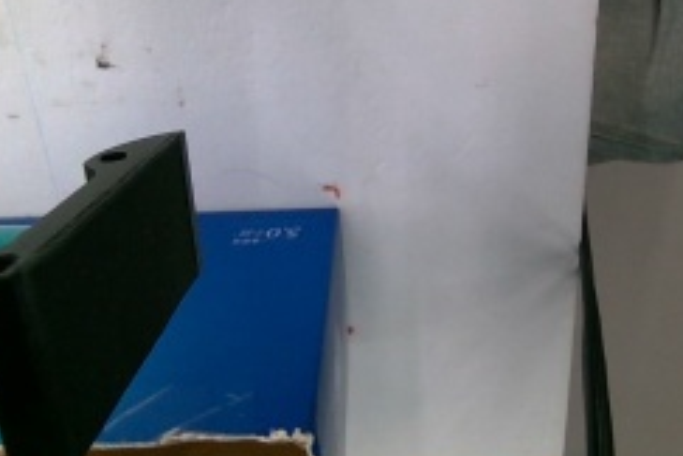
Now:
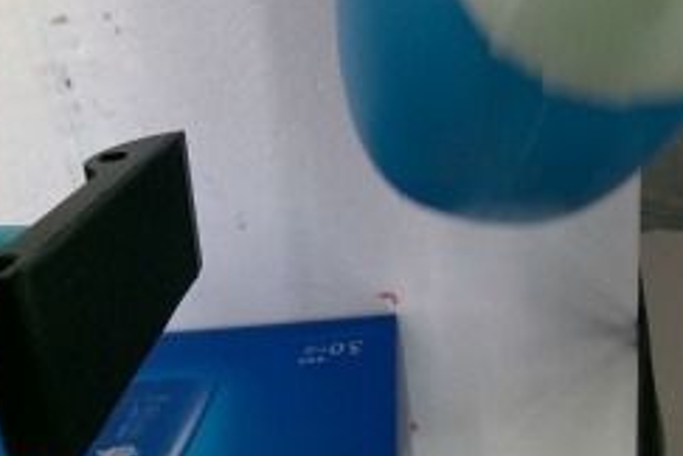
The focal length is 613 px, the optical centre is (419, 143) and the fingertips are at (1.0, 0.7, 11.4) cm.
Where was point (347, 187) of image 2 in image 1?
[294, 67]
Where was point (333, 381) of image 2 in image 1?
[268, 273]
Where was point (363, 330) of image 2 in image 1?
[304, 219]
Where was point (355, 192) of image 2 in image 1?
[303, 73]
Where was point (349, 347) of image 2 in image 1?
[287, 232]
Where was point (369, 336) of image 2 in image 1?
[309, 224]
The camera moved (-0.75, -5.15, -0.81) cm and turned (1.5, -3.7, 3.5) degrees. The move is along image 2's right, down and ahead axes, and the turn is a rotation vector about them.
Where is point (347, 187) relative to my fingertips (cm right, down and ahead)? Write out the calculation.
In image 1: (294, 67)
Lens distortion: small
Corrected for the turn = (294, 67) rotated by (-1.5, 3.7, -3.5) degrees = (331, 90)
Parallax in y = 90 - 187 = -97 px
Pixels from centre = 90 - 143 = -53 px
Depth = (focal length * move down - pixels from centre * move ahead) / parallax = (613 * (-5.15) - (-53) * (-0.81)) / (-97) = (-3156.95 - 42.93) / (-97) = -3199.88 / (-97) = 33.0 cm
Right of the camera = (x - centre x) * depth / focal length = (347 - 419) * 33.0 / 613 = -3.9 cm
Down from the camera = (y - centre y) * depth / focal length = (187 - 143) * 33.0 / 613 = 2.4 cm
Offset = (right, down, depth) - fingertips = (-3.9, 2.4, 33.0) - (1.0, 0.7, 11.4) = (-4.9, 1.7, 21.6) cm
Between the fingers? no
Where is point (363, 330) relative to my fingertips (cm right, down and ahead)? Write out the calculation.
In image 1: (304, 219)
Lens distortion: small
Corrected for the turn = (304, 219) rotated by (-1.5, 3.7, -3.5) degrees = (349, 240)
Parallax in y = 240 - 330 = -90 px
Pixels from centre = 240 - 143 = 97 px
Depth = (focal length * move down - pixels from centre * move ahead) / parallax = (613 * (-5.15) - 97 * (-0.81)) / (-90) = (-3156.95 - (-78.57)) / (-90) = -3078.38 / (-90) = 34.2 cm
Right of the camera = (x - centre x) * depth / focal length = (363 - 419) * 34.2 / 613 = -3.1 cm
Down from the camera = (y - centre y) * depth / focal length = (330 - 143) * 34.2 / 613 = 10.4 cm
Offset = (right, down, depth) - fingertips = (-3.1, 10.4, 34.2) - (1.0, 0.7, 11.4) = (-4.1, 9.7, 22.8) cm
Between the fingers? no
